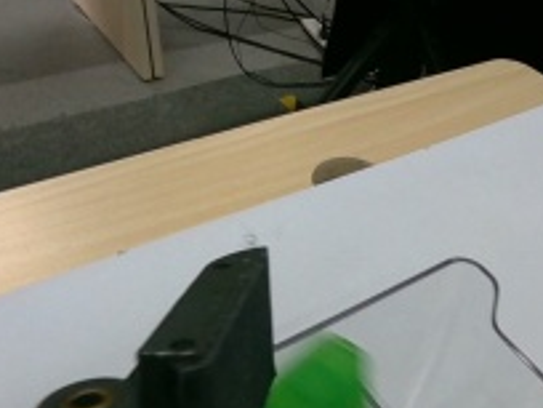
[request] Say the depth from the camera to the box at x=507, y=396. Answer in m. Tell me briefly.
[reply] That's 0.166 meters.
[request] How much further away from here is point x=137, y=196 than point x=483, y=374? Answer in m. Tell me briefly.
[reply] Looks like 0.197 meters.
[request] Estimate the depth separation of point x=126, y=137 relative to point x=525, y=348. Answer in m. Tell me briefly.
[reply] The gap is 1.301 meters.
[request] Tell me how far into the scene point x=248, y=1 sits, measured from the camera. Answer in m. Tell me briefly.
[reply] Looks like 2.119 meters.
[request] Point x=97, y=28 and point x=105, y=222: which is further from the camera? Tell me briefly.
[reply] Point x=97, y=28 is more distant.
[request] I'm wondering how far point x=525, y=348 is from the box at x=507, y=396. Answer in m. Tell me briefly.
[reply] Straight line: 0.102 meters.
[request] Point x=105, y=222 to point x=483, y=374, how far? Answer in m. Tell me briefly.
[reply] Close to 0.242 meters.
